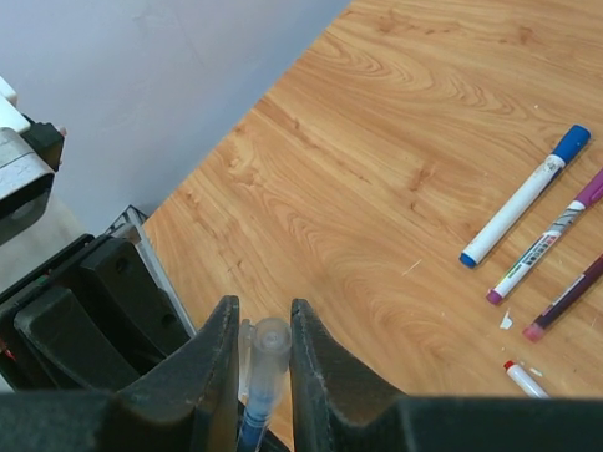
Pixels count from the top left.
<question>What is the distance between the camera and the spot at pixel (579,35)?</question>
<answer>~46.9cm</answer>
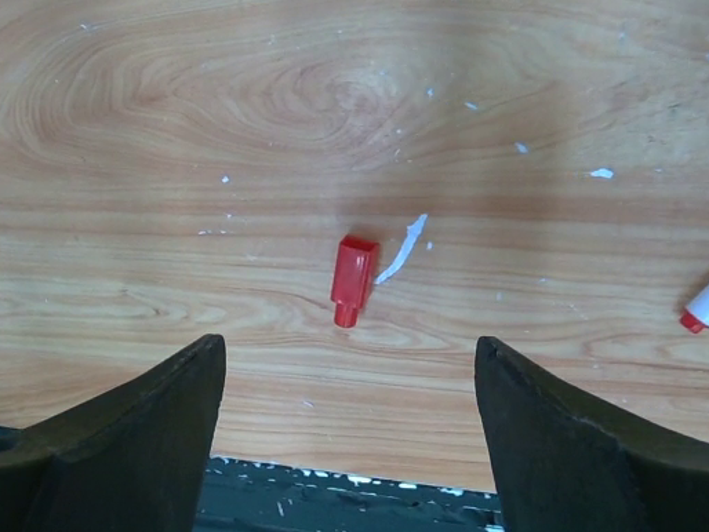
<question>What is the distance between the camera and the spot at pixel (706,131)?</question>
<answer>~15.7cm</answer>
